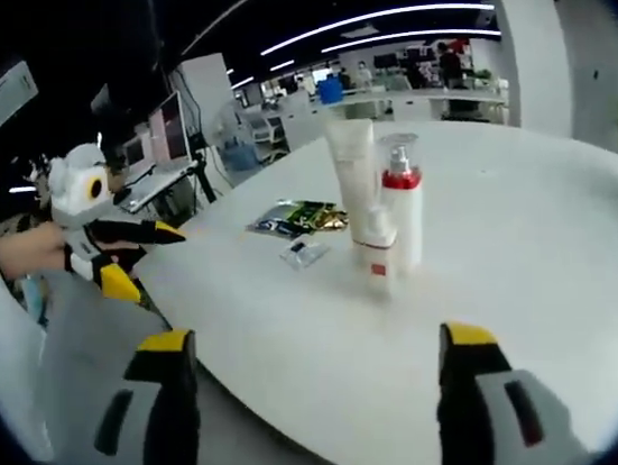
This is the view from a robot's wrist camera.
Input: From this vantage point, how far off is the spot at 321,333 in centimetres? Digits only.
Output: 24.2
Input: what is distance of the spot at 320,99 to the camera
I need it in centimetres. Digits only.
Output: 291.2
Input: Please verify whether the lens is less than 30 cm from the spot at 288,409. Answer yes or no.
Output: yes
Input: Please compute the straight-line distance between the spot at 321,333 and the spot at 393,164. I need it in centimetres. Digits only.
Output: 19.2
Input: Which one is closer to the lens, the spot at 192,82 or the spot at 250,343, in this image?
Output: spot at 250,343
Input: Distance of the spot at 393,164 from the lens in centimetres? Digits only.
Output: 21.2
